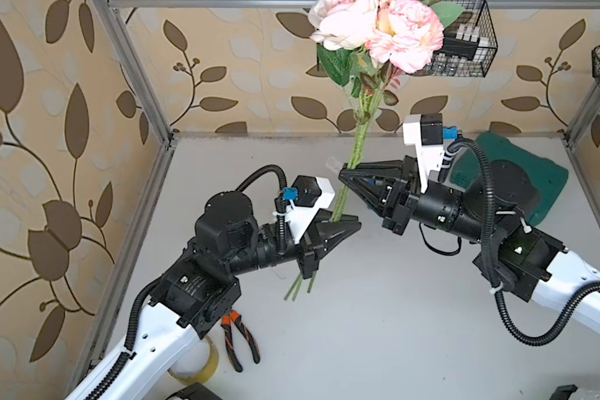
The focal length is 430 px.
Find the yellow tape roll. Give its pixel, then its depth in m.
(206, 373), 0.805 m
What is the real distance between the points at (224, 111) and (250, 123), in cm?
8.1
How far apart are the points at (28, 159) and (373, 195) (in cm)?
62.4
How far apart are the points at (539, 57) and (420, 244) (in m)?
0.722
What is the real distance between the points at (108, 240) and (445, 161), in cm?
82.6
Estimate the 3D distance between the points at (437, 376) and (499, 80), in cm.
74.0
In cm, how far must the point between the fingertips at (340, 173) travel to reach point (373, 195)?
5.4
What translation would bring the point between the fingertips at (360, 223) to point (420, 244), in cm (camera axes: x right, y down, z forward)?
8.3, 2.5, -3.4
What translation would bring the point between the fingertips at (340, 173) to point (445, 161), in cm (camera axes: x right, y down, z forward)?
13.0, -1.4, -3.8
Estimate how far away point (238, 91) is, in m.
1.141
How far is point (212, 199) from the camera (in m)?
0.516
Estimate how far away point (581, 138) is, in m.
1.234
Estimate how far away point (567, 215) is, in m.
1.063
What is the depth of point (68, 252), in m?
0.853
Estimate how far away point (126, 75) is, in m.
1.073
